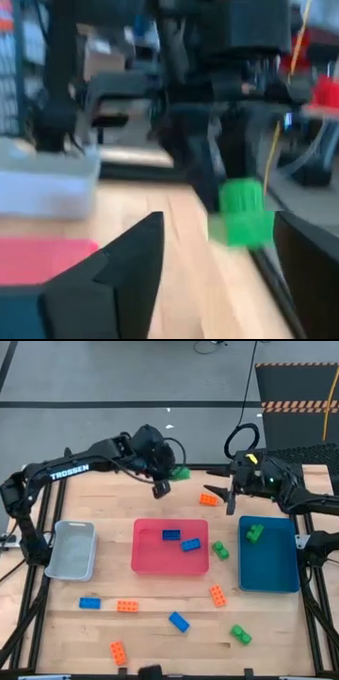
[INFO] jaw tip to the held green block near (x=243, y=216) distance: 2.7 inches
